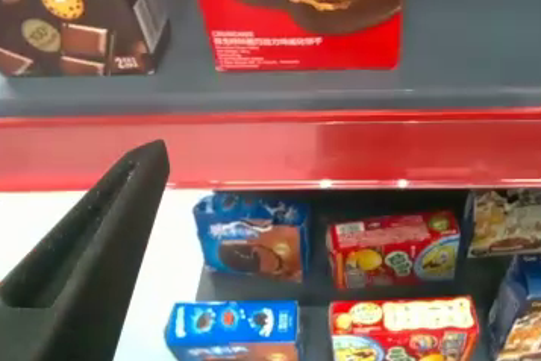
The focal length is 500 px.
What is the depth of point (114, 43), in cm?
24.8
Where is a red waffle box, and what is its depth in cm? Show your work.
Location: (390, 334)
Endpoints: (332, 337), (478, 330)
Apparent span = √((478 - 332)² + (337 - 330)²) = 146 px
Physical span ≈ 14.5 cm
Depth = focal length · physical span / apparent span = 500 · 14.5 / 146 = 49.7 cm
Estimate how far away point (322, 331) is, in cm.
57.1
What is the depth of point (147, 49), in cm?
25.1
